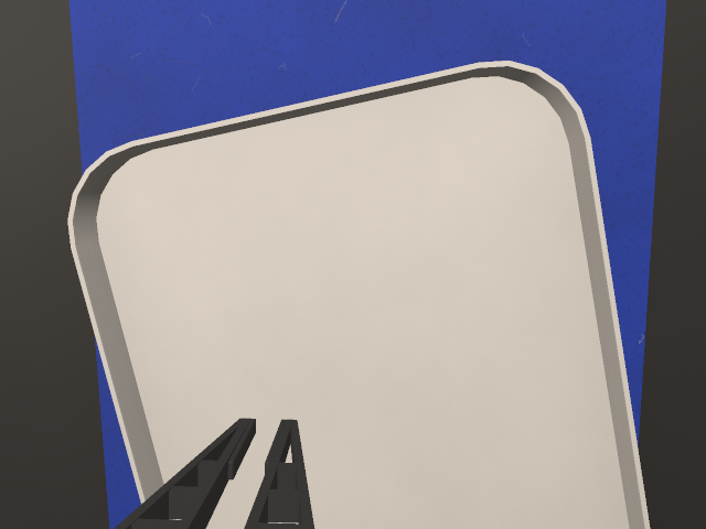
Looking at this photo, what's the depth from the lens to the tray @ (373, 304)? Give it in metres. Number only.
0.248
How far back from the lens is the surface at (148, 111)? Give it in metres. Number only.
0.245
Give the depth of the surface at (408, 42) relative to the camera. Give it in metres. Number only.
0.234
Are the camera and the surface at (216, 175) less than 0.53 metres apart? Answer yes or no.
yes
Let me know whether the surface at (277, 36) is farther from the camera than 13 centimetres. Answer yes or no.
yes
